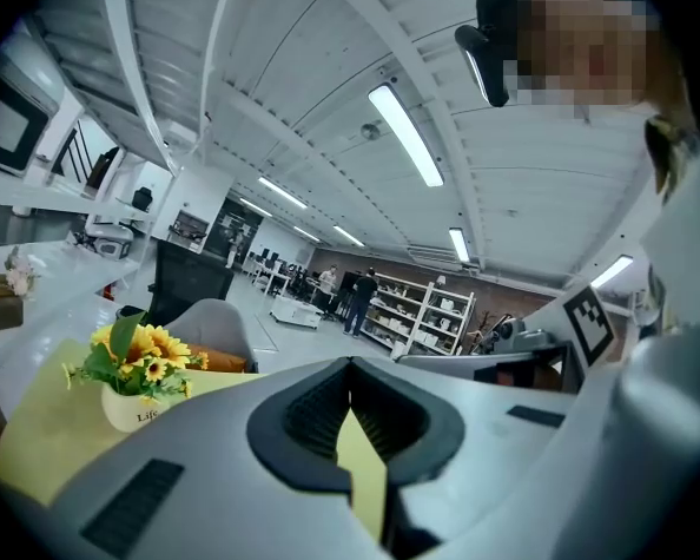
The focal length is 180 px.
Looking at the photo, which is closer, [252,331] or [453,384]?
[453,384]

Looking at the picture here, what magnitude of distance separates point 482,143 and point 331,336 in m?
3.869

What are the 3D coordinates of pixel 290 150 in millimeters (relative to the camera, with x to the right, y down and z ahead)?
(-981, -2154, 2451)

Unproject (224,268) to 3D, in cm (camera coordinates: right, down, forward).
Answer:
(-67.5, -5.8, 83.6)

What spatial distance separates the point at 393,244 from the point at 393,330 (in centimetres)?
225.2

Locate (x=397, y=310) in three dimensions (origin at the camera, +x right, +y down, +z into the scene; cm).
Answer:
(120.3, 77.9, 440.8)

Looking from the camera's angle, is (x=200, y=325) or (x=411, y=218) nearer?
(x=200, y=325)

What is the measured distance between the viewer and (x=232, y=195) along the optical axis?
3.945m

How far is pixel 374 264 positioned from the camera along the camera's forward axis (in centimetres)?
527.1

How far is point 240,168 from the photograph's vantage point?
132.40 inches

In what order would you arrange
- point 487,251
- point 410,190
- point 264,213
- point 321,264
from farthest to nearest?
1. point 321,264
2. point 264,213
3. point 487,251
4. point 410,190

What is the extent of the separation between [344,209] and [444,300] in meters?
3.092

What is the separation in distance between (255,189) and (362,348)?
4.855 m

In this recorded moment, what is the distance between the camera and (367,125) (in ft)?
4.337

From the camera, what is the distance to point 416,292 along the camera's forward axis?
14.194 ft

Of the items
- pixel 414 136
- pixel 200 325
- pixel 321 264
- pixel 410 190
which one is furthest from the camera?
pixel 321 264

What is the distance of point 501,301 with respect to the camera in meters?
3.205

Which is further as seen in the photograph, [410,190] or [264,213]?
[264,213]

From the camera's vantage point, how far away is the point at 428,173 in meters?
1.583

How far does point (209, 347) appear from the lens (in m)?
0.731

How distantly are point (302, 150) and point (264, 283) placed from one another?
364.3 cm

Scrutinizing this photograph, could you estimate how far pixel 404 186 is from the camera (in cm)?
249.2

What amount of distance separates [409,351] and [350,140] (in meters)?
4.084
